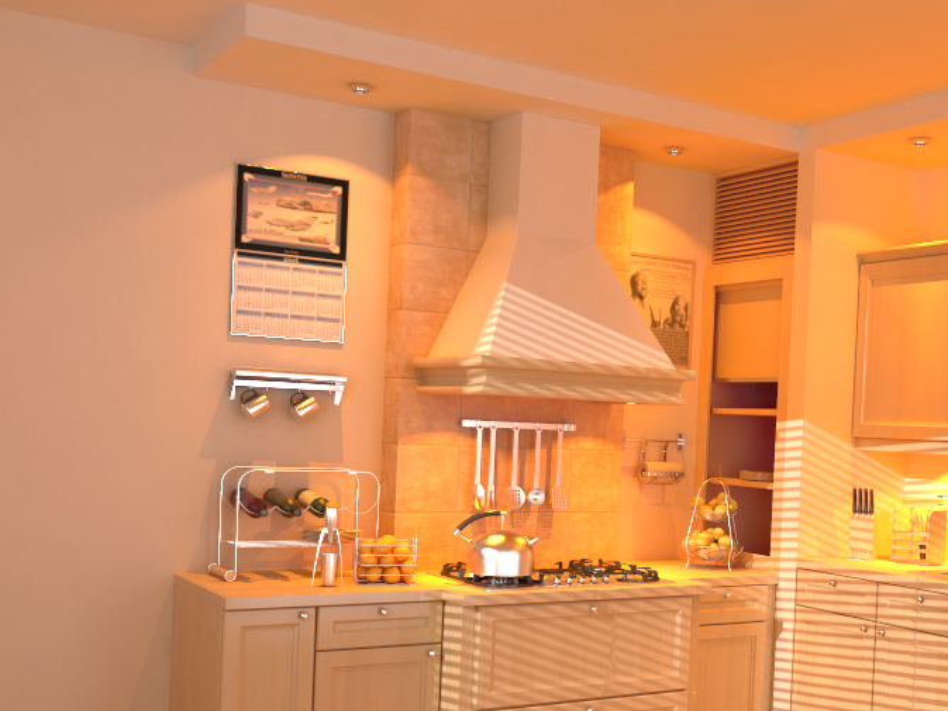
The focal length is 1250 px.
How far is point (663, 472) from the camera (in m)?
5.35
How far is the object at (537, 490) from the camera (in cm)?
492.9
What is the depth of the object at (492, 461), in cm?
480.9
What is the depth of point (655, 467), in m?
5.35
